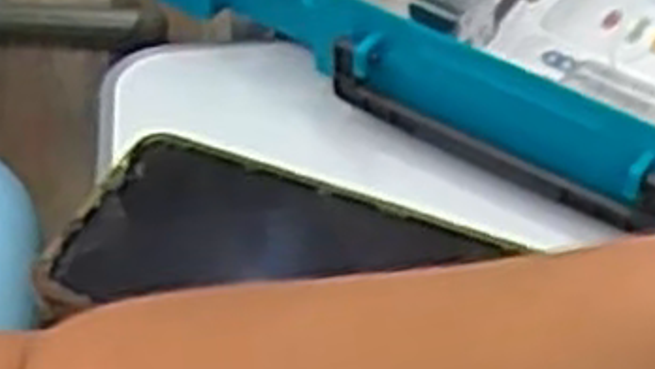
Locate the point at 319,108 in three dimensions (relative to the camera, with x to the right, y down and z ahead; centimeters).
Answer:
(-0.3, -2.7, 48.2)

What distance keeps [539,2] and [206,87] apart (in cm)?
12.4

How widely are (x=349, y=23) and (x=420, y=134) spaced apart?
0.044m

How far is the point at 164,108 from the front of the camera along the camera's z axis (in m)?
0.501

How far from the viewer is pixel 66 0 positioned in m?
1.484

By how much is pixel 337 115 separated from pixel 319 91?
0.50 inches

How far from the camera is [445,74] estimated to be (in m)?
0.442

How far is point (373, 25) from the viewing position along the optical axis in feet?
1.467

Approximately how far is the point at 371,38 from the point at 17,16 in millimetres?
1040

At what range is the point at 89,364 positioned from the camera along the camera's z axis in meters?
0.290

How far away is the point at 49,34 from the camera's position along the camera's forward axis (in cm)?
141.7

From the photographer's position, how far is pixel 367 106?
0.467 m

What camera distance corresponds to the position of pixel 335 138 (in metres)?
0.472

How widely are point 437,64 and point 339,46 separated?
3.3cm

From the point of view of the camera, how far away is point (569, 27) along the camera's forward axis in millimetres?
498

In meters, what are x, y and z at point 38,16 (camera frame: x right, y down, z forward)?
(-0.297, -0.173, 1.419)

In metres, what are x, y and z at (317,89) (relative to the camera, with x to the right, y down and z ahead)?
(-0.004, -0.033, 0.484)
